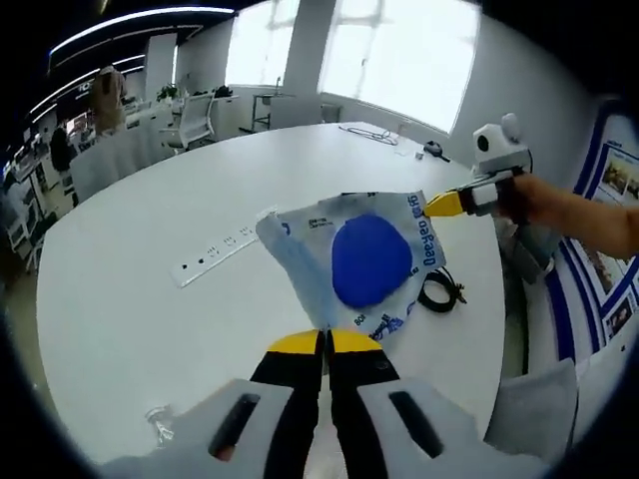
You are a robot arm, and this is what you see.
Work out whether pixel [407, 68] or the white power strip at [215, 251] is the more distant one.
pixel [407, 68]

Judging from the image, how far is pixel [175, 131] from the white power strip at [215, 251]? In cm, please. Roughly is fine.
217 centimeters

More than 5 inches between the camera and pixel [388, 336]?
yes

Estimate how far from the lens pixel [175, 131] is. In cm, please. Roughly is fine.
158 centimeters

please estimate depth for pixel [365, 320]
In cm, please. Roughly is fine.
15 centimeters

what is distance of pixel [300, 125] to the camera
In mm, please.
1466 millimeters

